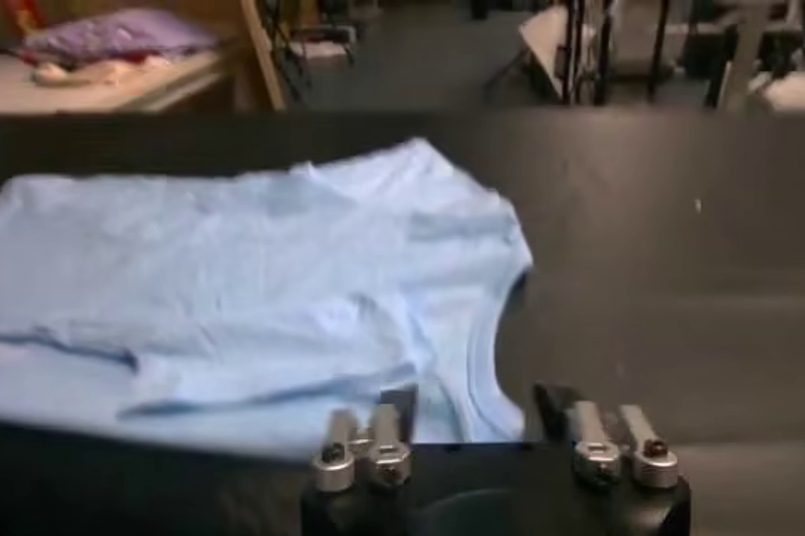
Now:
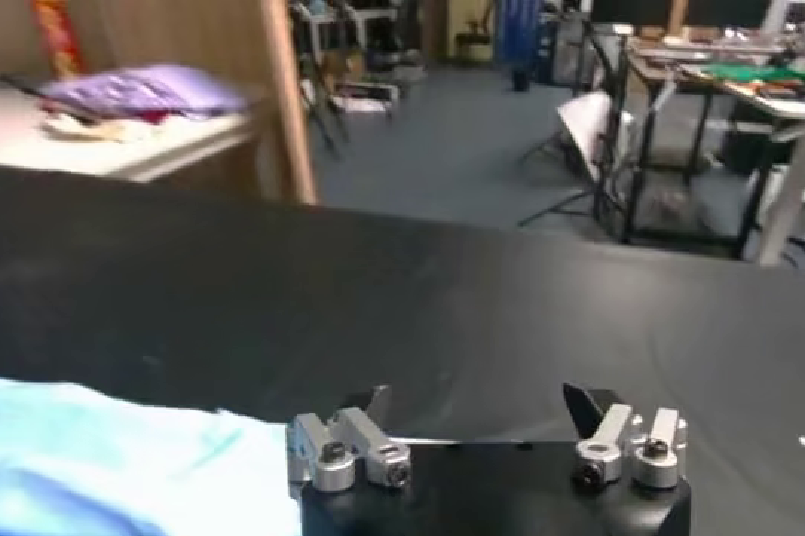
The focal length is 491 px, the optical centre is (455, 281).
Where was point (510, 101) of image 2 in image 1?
[469, 30]
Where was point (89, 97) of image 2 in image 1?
[69, 43]
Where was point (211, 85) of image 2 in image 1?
[180, 25]
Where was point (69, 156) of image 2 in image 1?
[67, 99]
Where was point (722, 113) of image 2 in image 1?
[682, 17]
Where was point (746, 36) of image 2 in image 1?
out of view
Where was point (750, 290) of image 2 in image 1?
[673, 125]
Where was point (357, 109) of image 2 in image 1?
[317, 54]
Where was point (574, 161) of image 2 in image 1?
[539, 83]
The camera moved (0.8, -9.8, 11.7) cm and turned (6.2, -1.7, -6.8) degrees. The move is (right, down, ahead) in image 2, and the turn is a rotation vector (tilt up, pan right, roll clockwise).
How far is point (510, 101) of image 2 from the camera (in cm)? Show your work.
In image 1: (469, 30)
Lens distortion: small
With the camera's turn undone = (469, 30) rotated by (-6.2, 1.7, 6.8) degrees = (508, 97)
Parallax in y = 97 - 101 = -4 px, too small to triangulate
Estimated depth ≈ 483.7 cm
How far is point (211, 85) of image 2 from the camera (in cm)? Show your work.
In image 1: (180, 25)
Lens distortion: small
With the camera's turn undone = (180, 25) rotated by (-6.2, 1.7, 6.8) degrees = (239, 65)
Parallax in x = 239 - 211 = 28 px
Pixels from centre = 239 - 455 = -216 px
Depth = (focal length × move right - pixels from centre × move ahead) / parallax = (491 × 0.8 - (-216) × 11.7) / 28 = (392.8 - (-2527.2)) / 28 = 2920 / 28 = 104.3 cm
